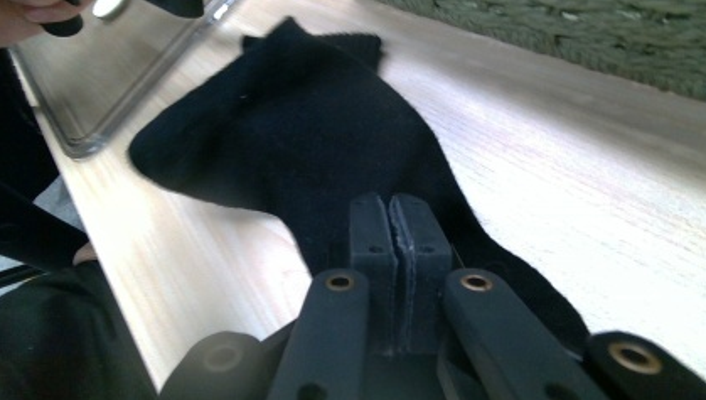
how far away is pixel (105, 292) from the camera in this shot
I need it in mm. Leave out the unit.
275
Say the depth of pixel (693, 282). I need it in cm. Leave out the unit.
9.6
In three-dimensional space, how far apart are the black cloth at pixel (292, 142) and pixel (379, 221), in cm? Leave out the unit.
8.7
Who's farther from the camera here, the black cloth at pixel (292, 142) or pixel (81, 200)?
pixel (81, 200)
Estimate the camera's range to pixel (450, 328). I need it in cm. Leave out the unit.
7.3
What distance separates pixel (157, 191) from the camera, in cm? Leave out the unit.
20.2
